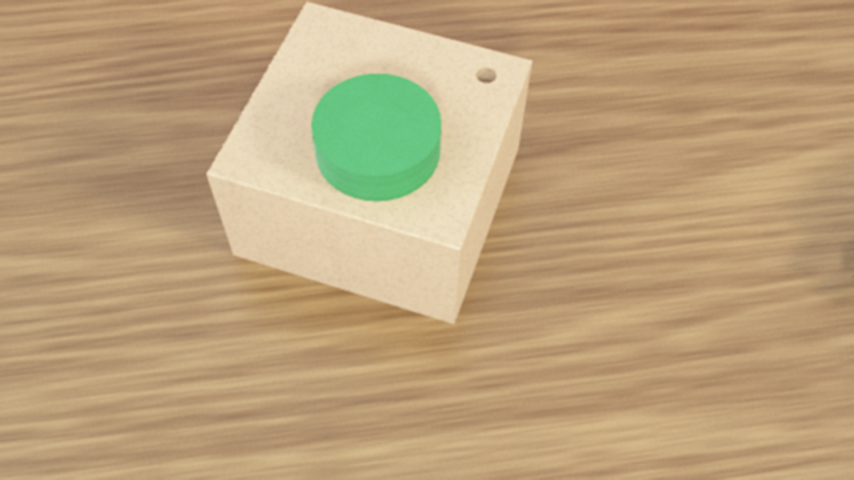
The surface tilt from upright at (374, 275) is 0 degrees.
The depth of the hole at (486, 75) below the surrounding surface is 5 mm.
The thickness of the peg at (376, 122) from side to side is 36 mm.
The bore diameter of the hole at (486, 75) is 6 mm.
